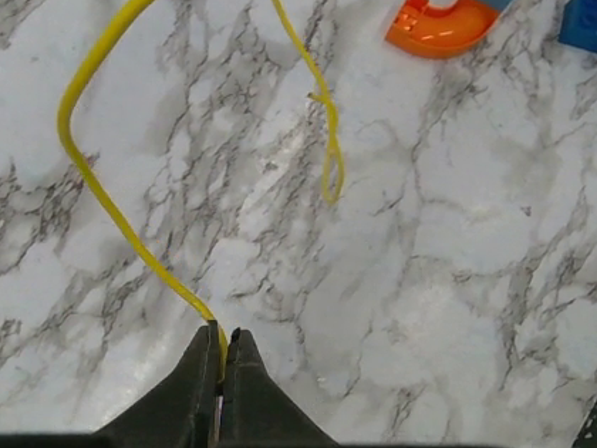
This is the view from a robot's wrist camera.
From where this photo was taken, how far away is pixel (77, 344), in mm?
approx. 344 mm
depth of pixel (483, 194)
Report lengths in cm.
approx. 40.8 cm
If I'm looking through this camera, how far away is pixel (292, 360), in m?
approx. 0.363 m
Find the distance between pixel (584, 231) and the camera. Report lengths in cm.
approx. 41.4 cm
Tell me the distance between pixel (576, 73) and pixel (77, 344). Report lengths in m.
approx. 0.407 m
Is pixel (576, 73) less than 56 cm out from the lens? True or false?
true
